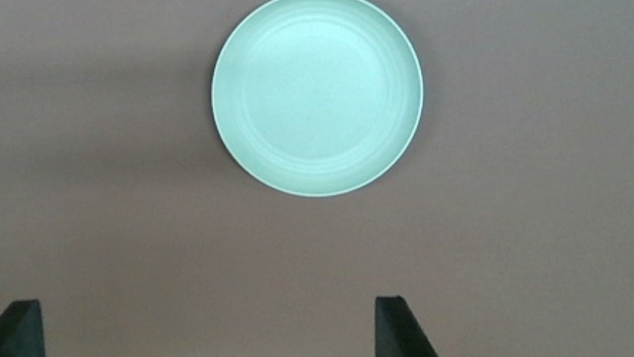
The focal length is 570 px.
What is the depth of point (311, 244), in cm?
66.0
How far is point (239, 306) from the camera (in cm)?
68.3
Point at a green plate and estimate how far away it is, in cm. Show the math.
Position in the image: (317, 86)
Edges: (243, 167), (391, 19)
Apparent size = √((391 - 243)² + (167 - 19)²) = 209 px
Real size ≈ 22.5 cm
Depth = focal length × real size / apparent size = 570 × 22.5 / 209 = 61.4 cm
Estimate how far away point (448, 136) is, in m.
0.623
